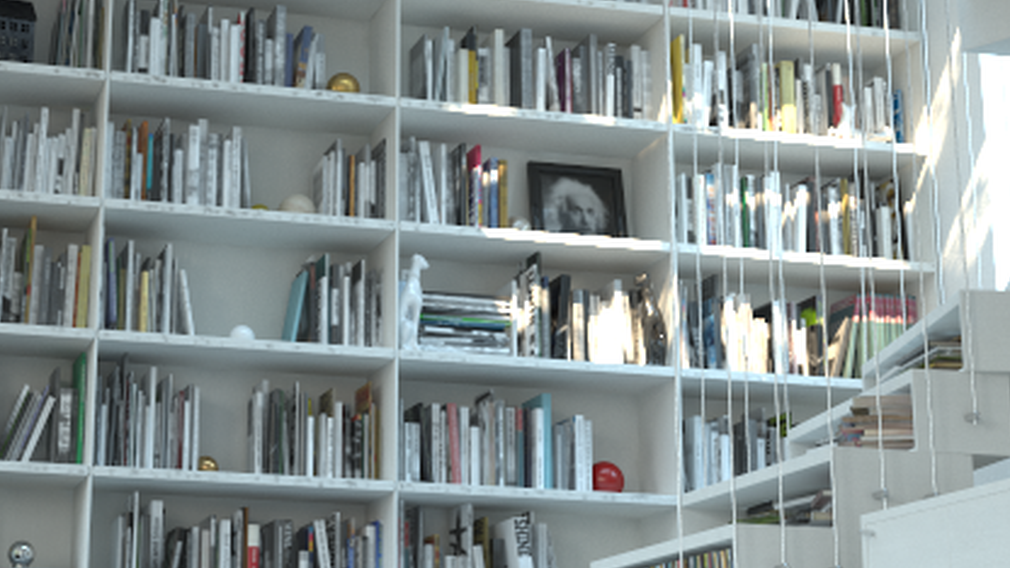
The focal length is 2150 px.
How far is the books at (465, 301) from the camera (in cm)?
628.5
